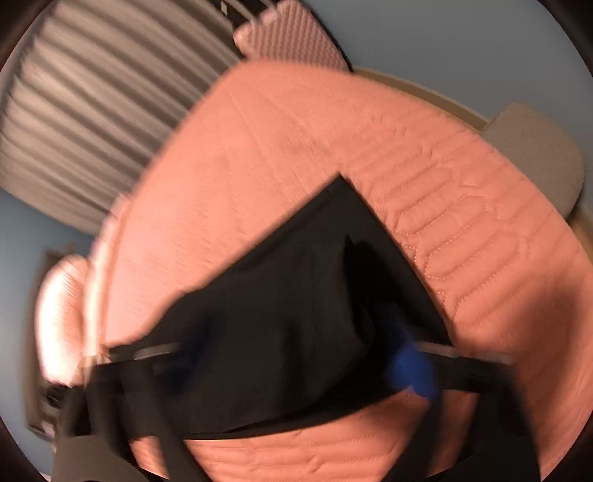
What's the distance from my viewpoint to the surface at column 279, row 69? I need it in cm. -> Around 42.1 cm.
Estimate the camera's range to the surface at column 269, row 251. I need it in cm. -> 18.9 cm or so.
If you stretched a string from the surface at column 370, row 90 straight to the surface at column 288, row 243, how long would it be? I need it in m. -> I get 0.205 m.
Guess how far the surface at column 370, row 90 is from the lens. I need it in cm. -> The depth is 21.6 cm.
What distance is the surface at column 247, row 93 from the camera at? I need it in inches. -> Looks like 17.7 in.
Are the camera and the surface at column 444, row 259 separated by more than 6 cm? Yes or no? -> Yes.
